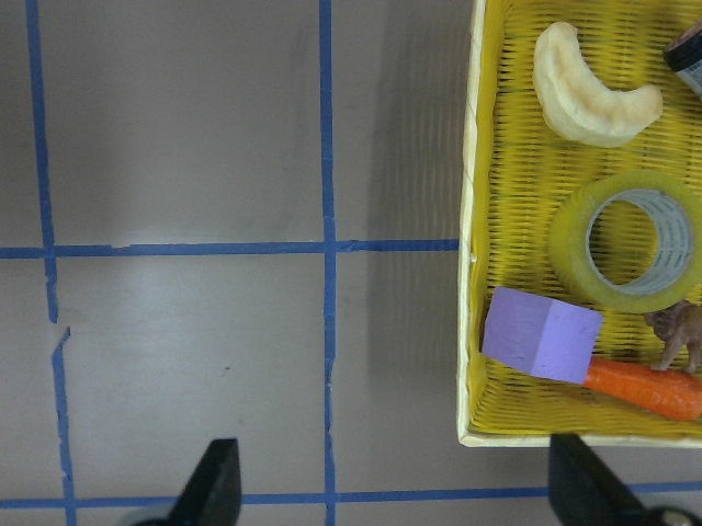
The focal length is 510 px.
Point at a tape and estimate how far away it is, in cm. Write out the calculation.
Pixel: (671, 205)
Edge pixels: (625, 173), (625, 311)
Size in pixels = 311 - 173 = 138 px
Actual size ~ 10.7 cm
Distance = focal length * actual size / size in pixels = 510 * 10.7 / 138 = 39.5 cm
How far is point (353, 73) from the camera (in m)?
0.427
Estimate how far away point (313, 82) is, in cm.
42.7
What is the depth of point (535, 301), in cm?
38.3
